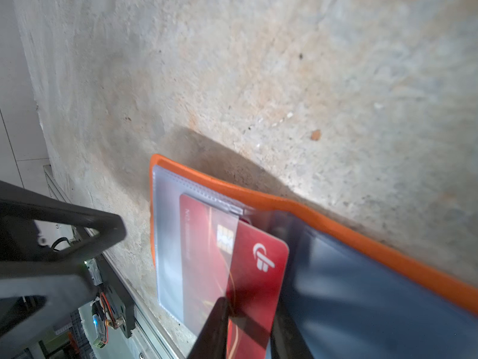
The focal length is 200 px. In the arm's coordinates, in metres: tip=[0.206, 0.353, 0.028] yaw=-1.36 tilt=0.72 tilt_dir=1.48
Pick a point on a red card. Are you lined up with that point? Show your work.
Red card: pixel (257, 264)
Going straight down, the gripper lands at: (243, 309)
Offset right in the picture ~ 0.011 m
Offset up in the picture ~ 0.028 m
Picture right, in the arm's axes = (cos(yaw), sin(yaw)) = (cos(-1.36), sin(-1.36)) = (0.209, -0.978)
Picture up, in the arm's axes = (-sin(yaw), cos(yaw)) = (0.978, 0.209)
Move = offset right * picture right + offset up * picture up = 0.011 * (0.209, -0.978) + 0.028 * (0.978, 0.209) = (0.030, -0.005) m
Target = tip + move = (0.206, 0.353) + (0.030, -0.005) = (0.236, 0.348) m
Length of the move = sqrt(0.030**2 + (-0.005)**2) = 0.030 m
Lined up (within 0.02 m)? 0.030 >= 0.02, so no
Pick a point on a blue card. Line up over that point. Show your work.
Blue card: pixel (372, 295)
Going straight down, the gripper lands at: (243, 309)
Offset right in the picture ~ 0.048 m
Offset up in the picture ~ 0.027 m
Picture right, in the arm's axes = (cos(yaw), sin(yaw)) = (cos(-1.36), sin(-1.36)) = (0.209, -0.978)
Picture up, in the arm's axes = (-sin(yaw), cos(yaw)) = (0.978, 0.209)
Move = offset right * picture right + offset up * picture up = 0.048 * (0.209, -0.978) + 0.027 * (0.978, 0.209) = (0.036, -0.041) m
Target = tip + move = (0.206, 0.353) + (0.036, -0.041) = (0.242, 0.312) m
Length of the move = sqrt(0.036**2 + (-0.041)**2) = 0.055 m
Lined up already (within 0.02 m)? 0.055 >= 0.02, so no
